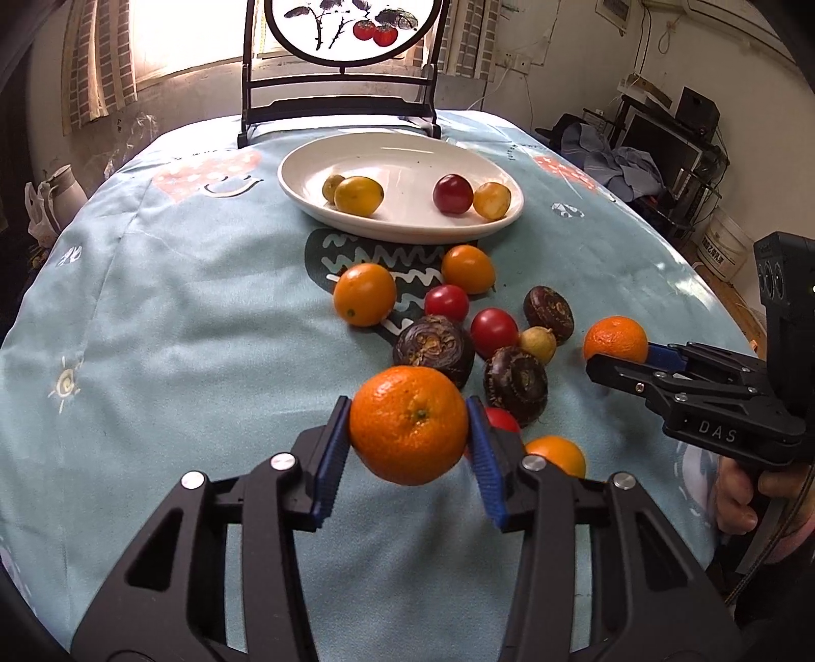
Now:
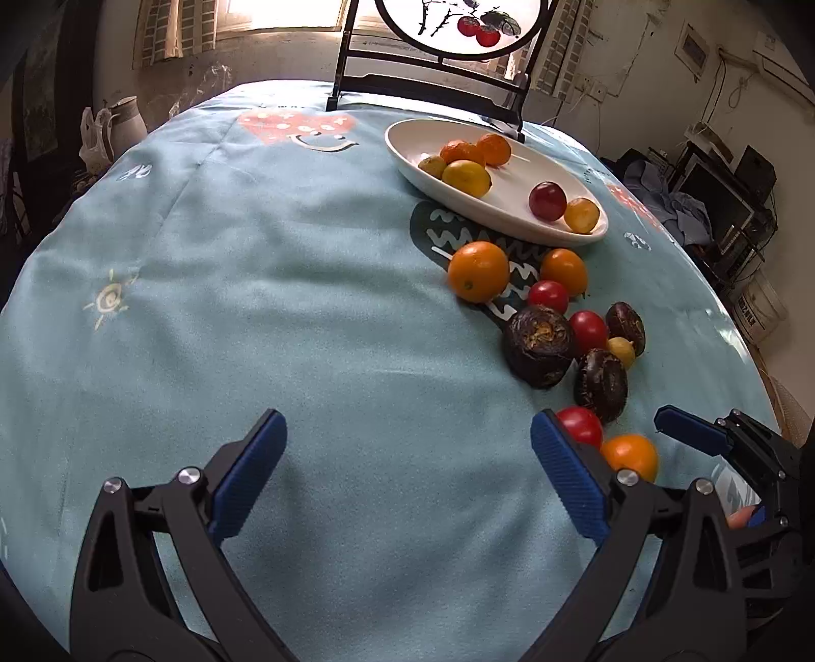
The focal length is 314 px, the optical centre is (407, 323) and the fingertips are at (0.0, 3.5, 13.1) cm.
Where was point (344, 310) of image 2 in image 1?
[242, 361]
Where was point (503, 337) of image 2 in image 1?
[392, 358]
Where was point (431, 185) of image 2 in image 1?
[318, 213]
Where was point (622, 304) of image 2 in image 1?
[539, 288]
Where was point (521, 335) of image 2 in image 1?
[407, 354]
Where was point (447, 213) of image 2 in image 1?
[340, 236]
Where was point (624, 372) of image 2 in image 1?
[540, 367]
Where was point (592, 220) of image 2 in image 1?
[502, 203]
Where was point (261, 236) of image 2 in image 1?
[172, 301]
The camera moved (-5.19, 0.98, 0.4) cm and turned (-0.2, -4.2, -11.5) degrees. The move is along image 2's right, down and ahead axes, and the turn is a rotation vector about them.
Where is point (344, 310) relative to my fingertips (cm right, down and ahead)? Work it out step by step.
In image 1: (242, 361)
Lens distortion: too large to triangulate
Estimated depth ≈ 16.7 cm
Right of the camera = (x - centre x) · depth / focal length = (344 - 407) · 16.7 / 314 = -3.4 cm
Down from the camera = (y - centre y) · depth / focal length = (310 - 323) · 16.7 / 314 = -0.7 cm
From the fingertips = (right, down, depth) - fingertips = (-3.4, -0.7, 16.7) - (0.0, 3.5, 13.1) = (-3.4, -4.2, 3.6) cm
Between the fingers? no
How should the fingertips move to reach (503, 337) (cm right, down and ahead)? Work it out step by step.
In image 1: (392, 358)
Lens distortion: small
With the camera's turn undone = (392, 358) rotated by (0.2, 4.2, 11.5) degrees = (408, 355)
Parallax in x = 408 - 503 = -95 px
Pixels from centre = 408 - 407 = 1 px
Depth = (focal length · move right - pixels from centre · move ahead) / parallax = (314 · (-5.19) - 1 · 0.4) / (-95) = (-1629.66 - 0.4) / (-95) = -1630.06 / (-95) = 17.2 cm
Right of the camera = (x - centre x) · depth / focal length = (503 - 407) · 17.2 / 314 = 5.3 cm
Down from the camera = (y - centre y) · depth / focal length = (337 - 323) · 17.2 / 314 = 0.8 cm
From the fingertips = (right, down, depth) - fingertips = (5.3, 0.8, 17.2) - (0.0, 3.5, 13.1) = (5.3, -2.7, 4.1) cm
Between the fingers? no
